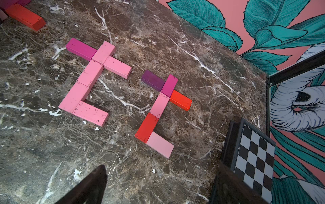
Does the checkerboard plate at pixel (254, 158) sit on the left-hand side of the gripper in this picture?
no

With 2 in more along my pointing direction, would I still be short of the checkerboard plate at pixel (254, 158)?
yes

